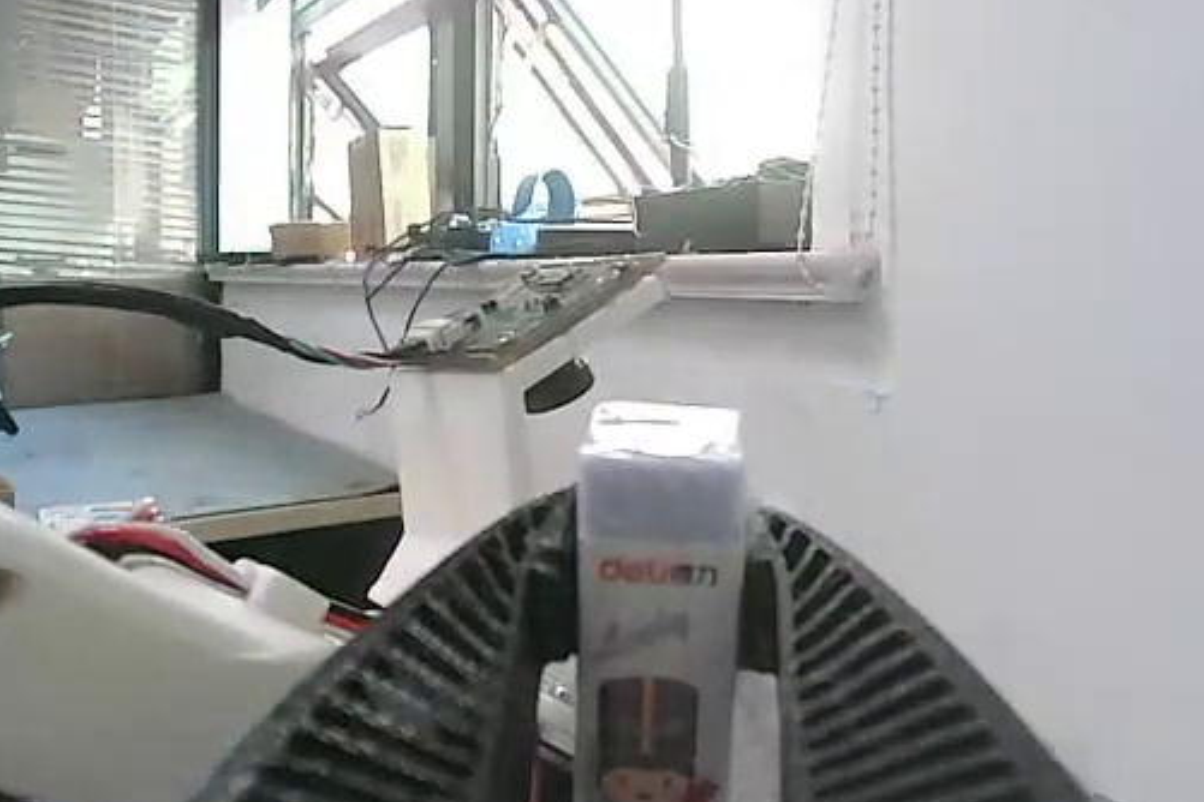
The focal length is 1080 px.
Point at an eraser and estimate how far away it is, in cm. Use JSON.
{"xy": [654, 685], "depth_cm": 11.9}
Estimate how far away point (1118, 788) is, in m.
0.56
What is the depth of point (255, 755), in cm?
8.2
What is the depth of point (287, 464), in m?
1.50
